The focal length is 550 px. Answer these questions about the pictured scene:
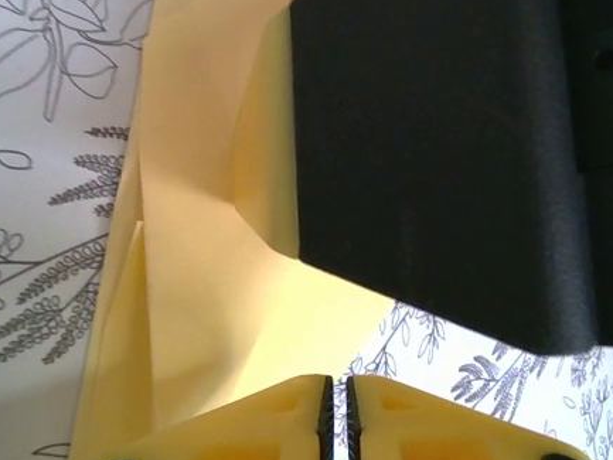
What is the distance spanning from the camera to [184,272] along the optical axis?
11.0cm

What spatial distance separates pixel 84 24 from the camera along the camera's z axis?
0.315 ft

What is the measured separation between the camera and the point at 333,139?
71 mm

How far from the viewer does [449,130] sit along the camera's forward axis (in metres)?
0.061

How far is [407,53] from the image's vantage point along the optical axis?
6.4 cm

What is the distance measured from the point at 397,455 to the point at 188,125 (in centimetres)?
7.3

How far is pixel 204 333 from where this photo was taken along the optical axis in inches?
4.45

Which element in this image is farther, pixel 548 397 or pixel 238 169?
pixel 548 397

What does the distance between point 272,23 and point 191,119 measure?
0.038m

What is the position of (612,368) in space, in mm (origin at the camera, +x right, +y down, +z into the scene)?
(151, 69, 269)

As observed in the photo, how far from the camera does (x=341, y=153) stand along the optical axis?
70 mm

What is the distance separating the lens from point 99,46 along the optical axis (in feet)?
0.322

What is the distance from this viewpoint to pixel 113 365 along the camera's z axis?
10.1cm

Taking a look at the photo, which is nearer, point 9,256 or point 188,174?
point 9,256

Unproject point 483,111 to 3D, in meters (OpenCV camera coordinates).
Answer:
(0.019, -0.013, 0.059)

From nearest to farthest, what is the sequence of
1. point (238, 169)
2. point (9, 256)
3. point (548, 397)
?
point (9, 256), point (238, 169), point (548, 397)

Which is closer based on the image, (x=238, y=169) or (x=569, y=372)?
(x=238, y=169)

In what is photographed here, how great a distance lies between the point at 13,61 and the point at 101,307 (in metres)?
0.043

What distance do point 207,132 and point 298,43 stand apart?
42mm

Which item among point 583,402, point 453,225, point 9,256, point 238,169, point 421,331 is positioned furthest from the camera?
point 583,402

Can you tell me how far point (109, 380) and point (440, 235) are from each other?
0.223ft

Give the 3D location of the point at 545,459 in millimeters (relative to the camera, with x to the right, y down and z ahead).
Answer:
(27, 26, 63)
